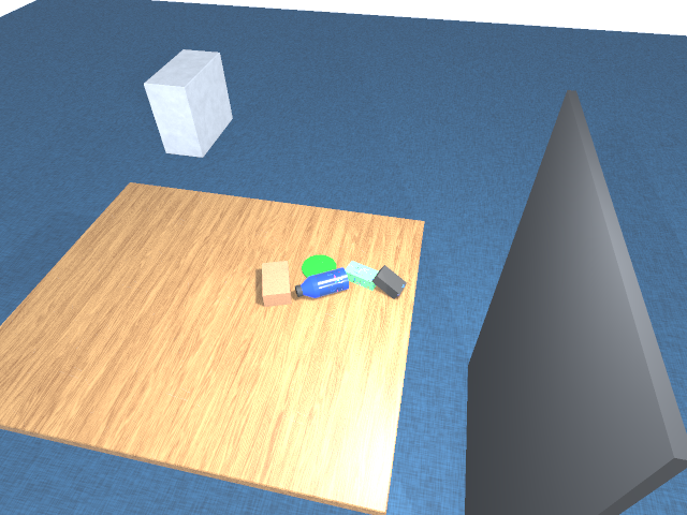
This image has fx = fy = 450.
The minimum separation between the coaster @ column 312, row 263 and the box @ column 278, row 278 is 35 mm.
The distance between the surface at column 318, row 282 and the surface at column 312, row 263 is 129 mm.
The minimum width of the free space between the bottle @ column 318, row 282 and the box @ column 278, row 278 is 12 mm.
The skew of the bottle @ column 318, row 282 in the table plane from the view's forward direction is 70 deg.
